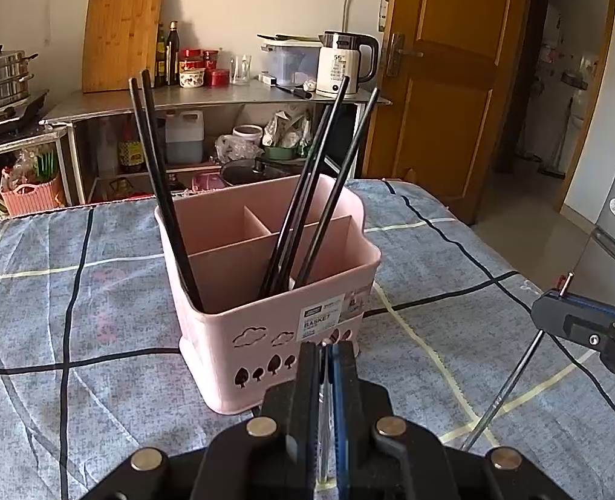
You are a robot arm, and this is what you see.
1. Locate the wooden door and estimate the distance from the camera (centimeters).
(x=451, y=53), 135.7 cm
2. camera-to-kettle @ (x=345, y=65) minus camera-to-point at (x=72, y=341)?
85.6 cm
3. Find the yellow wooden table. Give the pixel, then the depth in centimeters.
Not in the image
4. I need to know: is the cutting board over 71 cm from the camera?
Yes
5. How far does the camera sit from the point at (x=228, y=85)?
134.3 cm
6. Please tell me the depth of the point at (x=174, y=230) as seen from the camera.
20.5 cm
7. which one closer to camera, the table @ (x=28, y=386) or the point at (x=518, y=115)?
The table @ (x=28, y=386)
